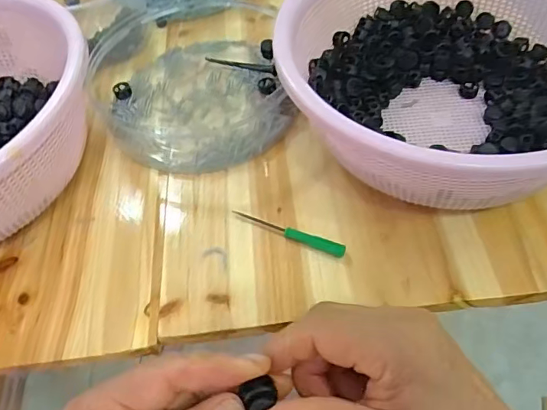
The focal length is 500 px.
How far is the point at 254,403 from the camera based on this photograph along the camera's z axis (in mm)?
223

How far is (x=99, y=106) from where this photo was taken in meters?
0.507

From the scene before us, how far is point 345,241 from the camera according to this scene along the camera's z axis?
382mm

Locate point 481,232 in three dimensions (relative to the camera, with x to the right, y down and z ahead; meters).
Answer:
(0.160, 0.021, 0.375)

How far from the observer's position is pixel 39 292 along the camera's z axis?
389 millimetres

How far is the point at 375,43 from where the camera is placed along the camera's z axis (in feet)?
1.528

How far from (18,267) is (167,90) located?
8.61 inches

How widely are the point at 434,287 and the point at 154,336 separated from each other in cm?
20.3

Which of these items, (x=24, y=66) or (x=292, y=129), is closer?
(x=292, y=129)

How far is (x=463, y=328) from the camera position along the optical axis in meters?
1.083

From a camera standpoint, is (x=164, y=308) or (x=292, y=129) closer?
(x=164, y=308)

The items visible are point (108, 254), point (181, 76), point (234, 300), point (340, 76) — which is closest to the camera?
point (234, 300)

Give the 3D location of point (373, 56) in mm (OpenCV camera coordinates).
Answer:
(94, -140, 461)

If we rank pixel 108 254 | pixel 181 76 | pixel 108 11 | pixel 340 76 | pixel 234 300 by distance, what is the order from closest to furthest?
pixel 234 300, pixel 108 254, pixel 340 76, pixel 181 76, pixel 108 11

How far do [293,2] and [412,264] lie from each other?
0.754ft

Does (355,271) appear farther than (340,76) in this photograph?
No

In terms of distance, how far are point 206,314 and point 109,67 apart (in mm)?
325

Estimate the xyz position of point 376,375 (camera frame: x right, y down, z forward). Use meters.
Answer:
(0.042, 0.070, 0.202)

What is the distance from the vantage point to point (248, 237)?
395mm

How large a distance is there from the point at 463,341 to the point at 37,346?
37.53 inches

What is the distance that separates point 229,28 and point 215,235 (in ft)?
0.941

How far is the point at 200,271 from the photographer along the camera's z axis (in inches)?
15.04

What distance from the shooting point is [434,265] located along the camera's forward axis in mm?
360
